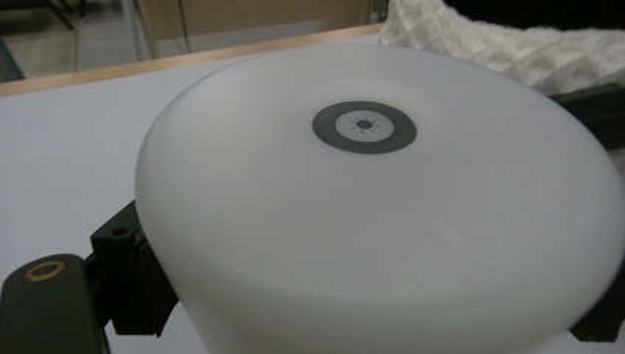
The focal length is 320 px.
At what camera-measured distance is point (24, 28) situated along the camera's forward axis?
8.148 feet

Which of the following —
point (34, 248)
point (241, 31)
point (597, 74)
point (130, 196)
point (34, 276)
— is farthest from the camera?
point (241, 31)

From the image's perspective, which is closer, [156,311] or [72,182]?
[156,311]

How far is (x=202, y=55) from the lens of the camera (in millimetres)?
445

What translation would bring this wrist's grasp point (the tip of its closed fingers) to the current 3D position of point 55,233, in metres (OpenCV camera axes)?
(-0.165, 0.032, 0.079)

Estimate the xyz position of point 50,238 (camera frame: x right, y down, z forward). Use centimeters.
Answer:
(-15.5, 3.6, 18.8)

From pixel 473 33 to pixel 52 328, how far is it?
163 millimetres

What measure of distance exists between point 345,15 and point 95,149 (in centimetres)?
181.8

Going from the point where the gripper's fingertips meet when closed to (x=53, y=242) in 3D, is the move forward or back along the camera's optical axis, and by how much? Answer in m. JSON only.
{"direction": "forward", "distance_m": 0.075}

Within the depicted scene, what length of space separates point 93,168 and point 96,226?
0.061 meters

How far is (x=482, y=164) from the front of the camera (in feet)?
0.189

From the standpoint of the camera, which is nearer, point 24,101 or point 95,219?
point 95,219

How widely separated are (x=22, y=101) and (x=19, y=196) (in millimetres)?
153

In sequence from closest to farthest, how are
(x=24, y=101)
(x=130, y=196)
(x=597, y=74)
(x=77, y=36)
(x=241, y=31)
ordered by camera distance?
(x=597, y=74), (x=130, y=196), (x=24, y=101), (x=241, y=31), (x=77, y=36)

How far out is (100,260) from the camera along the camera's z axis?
0.072 m

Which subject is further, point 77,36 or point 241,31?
point 77,36

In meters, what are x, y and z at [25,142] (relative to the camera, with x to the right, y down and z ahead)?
(-0.233, -0.028, 0.258)

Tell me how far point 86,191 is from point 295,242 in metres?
0.228

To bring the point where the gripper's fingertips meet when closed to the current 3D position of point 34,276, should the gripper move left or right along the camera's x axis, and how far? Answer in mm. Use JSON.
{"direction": "left", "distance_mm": 66}

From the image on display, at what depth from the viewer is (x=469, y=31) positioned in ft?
0.443

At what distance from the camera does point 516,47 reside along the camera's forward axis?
0.127 meters

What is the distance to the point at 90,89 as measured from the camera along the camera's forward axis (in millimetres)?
328

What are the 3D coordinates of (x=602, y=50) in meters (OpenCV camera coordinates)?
(0.106, -0.046, 0.116)

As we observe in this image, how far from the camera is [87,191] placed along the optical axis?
218 millimetres

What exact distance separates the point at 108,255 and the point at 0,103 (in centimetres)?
34.9

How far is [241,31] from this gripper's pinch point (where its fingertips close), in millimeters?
1657

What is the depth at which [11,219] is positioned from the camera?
0.198 metres
